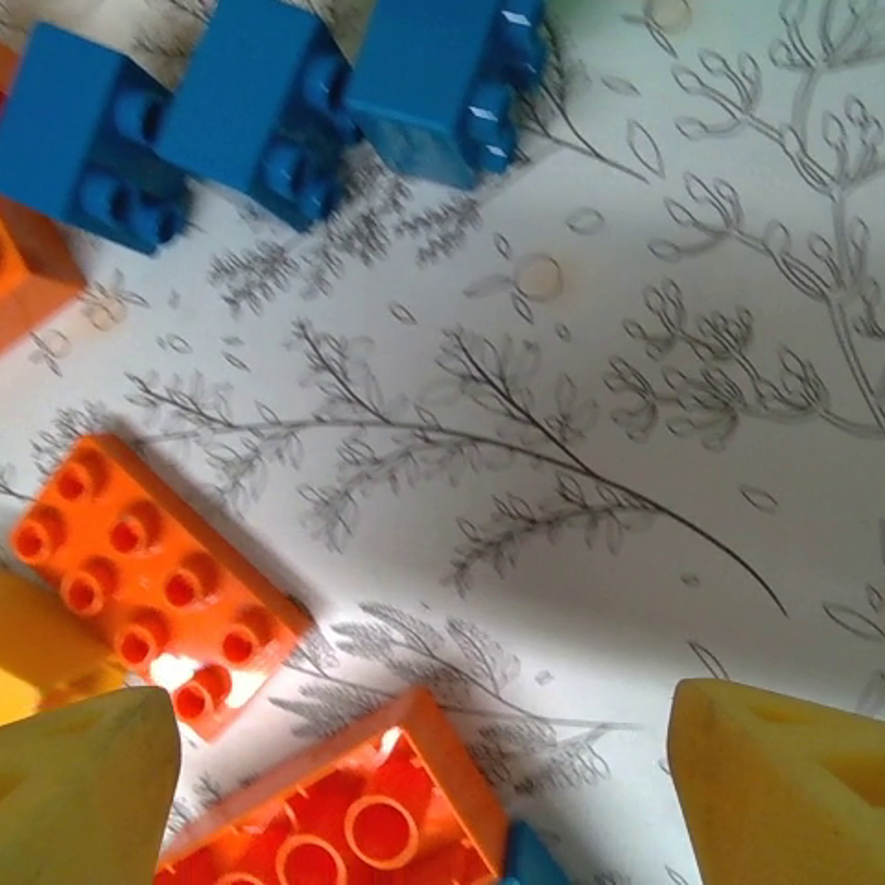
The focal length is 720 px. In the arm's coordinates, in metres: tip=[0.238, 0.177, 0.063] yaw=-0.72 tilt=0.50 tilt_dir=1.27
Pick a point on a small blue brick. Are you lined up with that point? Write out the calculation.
Small blue brick: pixel (70, 155)
Going straight down, the gripper lands at: (477, 621)
Offset right in the image ≈ -0.066 m
Offset up in the image ≈ 0.087 m
Image right, in the arm's axes = (cos(yaw), sin(yaw)) = (cos(-0.72), sin(-0.72)) = (0.752, -0.659)
Image up, in the arm's axes = (-sin(yaw), cos(yaw)) = (0.659, 0.752)
Move = offset right × image right + offset up × image up = -0.066 × (0.752, -0.659) + 0.087 × (0.659, 0.752) = (0.008, 0.109) m
Goal = tip + move = (0.238, 0.177) + (0.008, 0.109) = (0.246, 0.286) m
Length of the move = √(0.008² + 0.109²) = 0.109 m
Lined up (within 0.02 m)? 0.109 ≥ 0.02, so no
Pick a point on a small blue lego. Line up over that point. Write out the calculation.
Small blue lego: pixel (443, 65)
Going straight down, the gripper lands at: (477, 621)
Offset right in the image ≈ 0.001 m
Offset up in the image ≈ 0.094 m
Image right, in the arm's axes = (cos(yaw), sin(yaw)) = (cos(-0.72), sin(-0.72)) = (0.752, -0.659)
Image up, in the arm's axes = (-sin(yaw), cos(yaw)) = (0.659, 0.752)
Move = offset right × image right + offset up × image up = 0.001 × (0.752, -0.659) + 0.094 × (0.659, 0.752) = (0.063, 0.070) m
Goal = tip + move = (0.238, 0.177) + (0.063, 0.070) = (0.301, 0.247) m
Length of the move = √(0.063² + 0.070²) = 0.094 m
Already lined up (within 0.02 m)? 0.094 ≥ 0.02, so no
